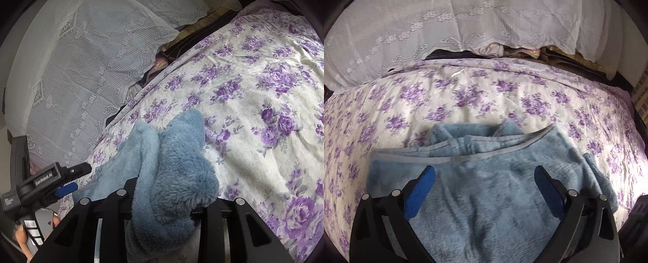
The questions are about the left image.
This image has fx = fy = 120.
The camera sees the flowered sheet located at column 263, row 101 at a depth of 0.10 meters.
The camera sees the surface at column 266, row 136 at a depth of 0.09 meters.
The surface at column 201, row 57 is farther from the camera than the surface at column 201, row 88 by 0.04 meters.
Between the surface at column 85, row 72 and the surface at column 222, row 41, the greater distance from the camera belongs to the surface at column 85, row 72.
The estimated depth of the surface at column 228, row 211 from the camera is 0.06 meters.
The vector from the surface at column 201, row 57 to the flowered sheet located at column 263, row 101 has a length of 0.24 meters.
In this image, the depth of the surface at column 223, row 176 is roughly 0.10 meters.
